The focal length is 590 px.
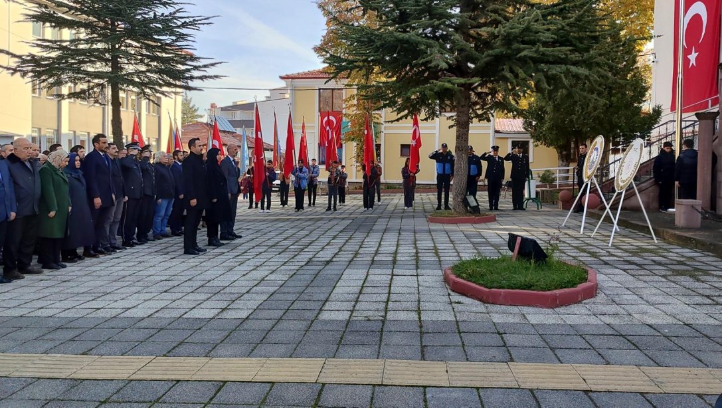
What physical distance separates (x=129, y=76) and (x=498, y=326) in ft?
54.9

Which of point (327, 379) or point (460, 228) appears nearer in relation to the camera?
point (327, 379)

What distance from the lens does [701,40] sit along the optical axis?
1694cm

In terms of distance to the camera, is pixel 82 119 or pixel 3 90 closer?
pixel 3 90

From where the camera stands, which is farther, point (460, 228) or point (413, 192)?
point (413, 192)

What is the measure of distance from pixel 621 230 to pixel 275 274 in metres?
8.64

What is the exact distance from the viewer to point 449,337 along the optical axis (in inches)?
201

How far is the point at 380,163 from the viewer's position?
45375 millimetres

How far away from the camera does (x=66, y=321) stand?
234 inches

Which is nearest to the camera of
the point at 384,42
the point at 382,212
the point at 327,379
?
the point at 327,379

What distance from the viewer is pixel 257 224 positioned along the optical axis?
17.1m

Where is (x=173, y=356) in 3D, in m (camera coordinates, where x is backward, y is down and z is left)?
(-4.70, 1.22, 1.50)

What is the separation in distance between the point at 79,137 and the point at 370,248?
106 feet

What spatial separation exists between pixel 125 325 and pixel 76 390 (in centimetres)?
176

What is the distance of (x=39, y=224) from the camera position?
887 centimetres

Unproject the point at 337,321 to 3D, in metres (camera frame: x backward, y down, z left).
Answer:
(-5.67, 1.14, 0.23)

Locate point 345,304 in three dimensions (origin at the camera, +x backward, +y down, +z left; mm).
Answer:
(-6379, 1092, 173)

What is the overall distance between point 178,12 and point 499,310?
56.1 ft

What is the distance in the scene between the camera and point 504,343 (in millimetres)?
4953

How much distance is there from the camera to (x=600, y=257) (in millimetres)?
9438

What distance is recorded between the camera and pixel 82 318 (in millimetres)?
6039

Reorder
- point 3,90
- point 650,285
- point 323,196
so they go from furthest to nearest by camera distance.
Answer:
point 323,196 → point 3,90 → point 650,285

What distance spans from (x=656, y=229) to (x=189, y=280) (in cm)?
928
